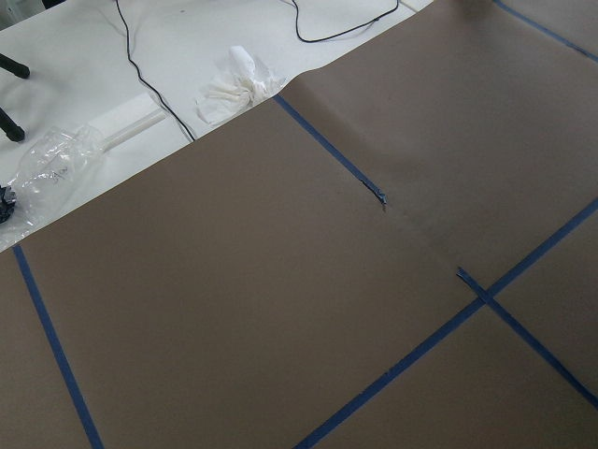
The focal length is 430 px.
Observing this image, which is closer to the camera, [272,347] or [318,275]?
[272,347]

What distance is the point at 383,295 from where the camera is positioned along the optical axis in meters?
0.470

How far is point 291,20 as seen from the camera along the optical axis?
0.906 meters

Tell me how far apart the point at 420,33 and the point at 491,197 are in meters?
0.316

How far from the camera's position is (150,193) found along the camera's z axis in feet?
1.862

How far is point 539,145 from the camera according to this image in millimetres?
552

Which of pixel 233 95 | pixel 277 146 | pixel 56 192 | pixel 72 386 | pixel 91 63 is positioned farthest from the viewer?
pixel 91 63

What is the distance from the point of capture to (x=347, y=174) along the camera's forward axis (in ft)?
1.822

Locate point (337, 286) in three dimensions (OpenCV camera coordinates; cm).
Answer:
(4.2, 6.6, 48.0)

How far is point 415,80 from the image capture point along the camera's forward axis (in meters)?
0.629

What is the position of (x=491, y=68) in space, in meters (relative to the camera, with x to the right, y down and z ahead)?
(0.277, -0.229, 0.627)

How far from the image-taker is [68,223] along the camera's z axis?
55.5 centimetres

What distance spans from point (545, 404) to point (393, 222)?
0.235m

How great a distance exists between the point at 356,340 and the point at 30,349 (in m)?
0.354

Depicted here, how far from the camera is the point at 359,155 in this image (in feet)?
1.865

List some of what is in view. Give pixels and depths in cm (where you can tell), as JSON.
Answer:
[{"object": "crumpled white tissue", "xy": [234, 84], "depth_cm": 80.1}, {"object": "clear plastic bag", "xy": [57, 164]}]

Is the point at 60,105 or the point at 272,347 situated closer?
the point at 272,347

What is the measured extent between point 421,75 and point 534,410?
0.456 metres
